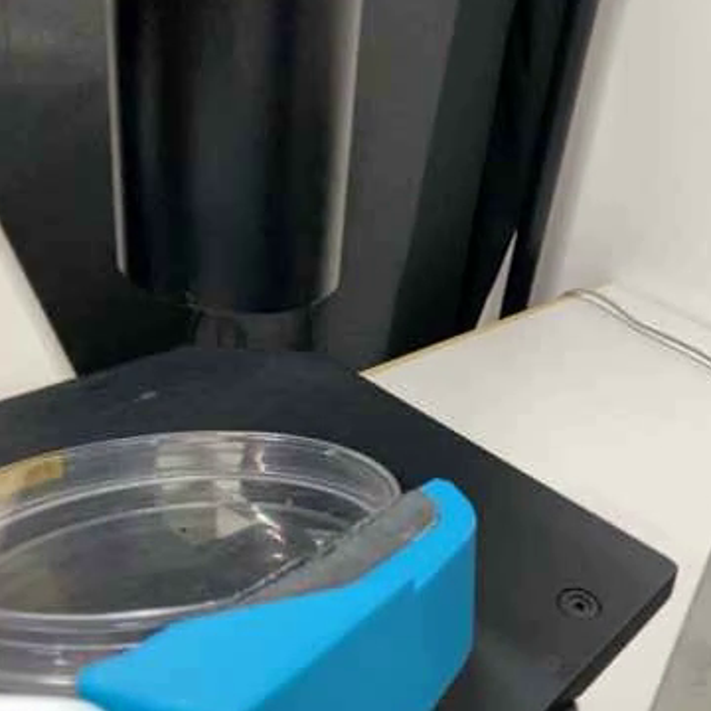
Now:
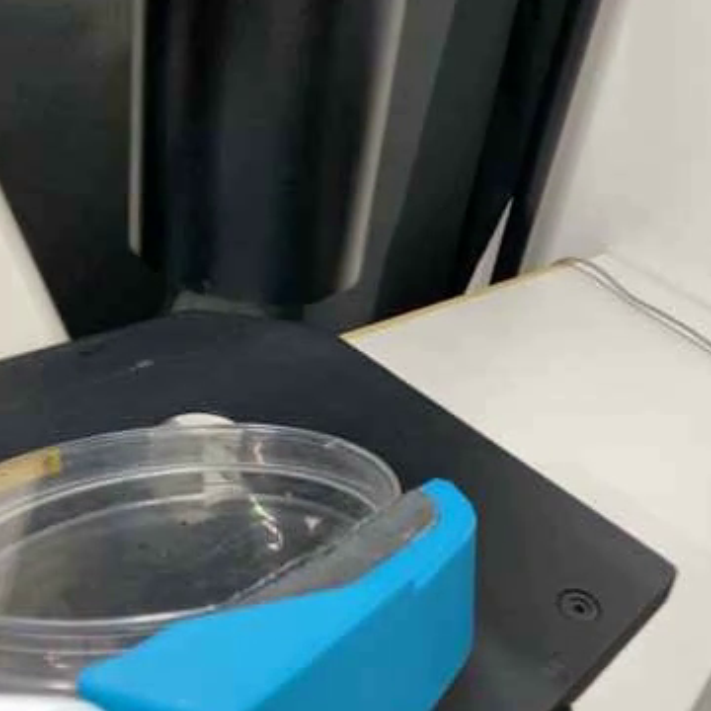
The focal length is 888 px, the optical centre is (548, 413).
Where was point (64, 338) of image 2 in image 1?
[70, 375]
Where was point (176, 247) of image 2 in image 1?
[160, 262]
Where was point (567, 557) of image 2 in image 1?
[567, 558]
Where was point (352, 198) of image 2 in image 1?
[325, 207]
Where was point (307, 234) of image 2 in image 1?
[282, 242]
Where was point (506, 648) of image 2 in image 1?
[507, 646]
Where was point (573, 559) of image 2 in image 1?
[573, 560]
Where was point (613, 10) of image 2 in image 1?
[602, 46]
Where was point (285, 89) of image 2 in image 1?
[251, 103]
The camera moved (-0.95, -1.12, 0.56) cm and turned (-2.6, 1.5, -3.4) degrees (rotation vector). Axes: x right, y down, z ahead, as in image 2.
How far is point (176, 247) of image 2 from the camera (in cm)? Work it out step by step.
Match in image 1: (160, 262)
Lens distortion: small
Corrected for the turn = (160, 262) rotated by (2.6, -1.5, 3.4) degrees = (139, 194)
Shift in y = 194 - 247 = -53 px
Pixels from centre = 194 - 413 = -219 px
Depth = (focal length × move down - pixels from centre × move ahead) / shift = (888 × (-1.12) - (-219) × 0.56) / (-53) = (-994.56 - (-122.64)) / (-53) = -871.92 / (-53) = 16.5 cm
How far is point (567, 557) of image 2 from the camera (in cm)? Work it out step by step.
Match in image 1: (567, 558)
Lens distortion: small
Corrected for the turn = (567, 558) rotated by (2.6, -1.5, 3.4) degrees = (536, 517)
Shift in y = 517 - 557 = -40 px
Pixels from centre = 517 - 413 = 104 px
Depth = (focal length × move down - pixels from centre × move ahead) / shift = (888 × (-1.12) - 104 × 0.56) / (-40) = (-994.56 - 58.24) / (-40) = -1052.8 / (-40) = 26.3 cm
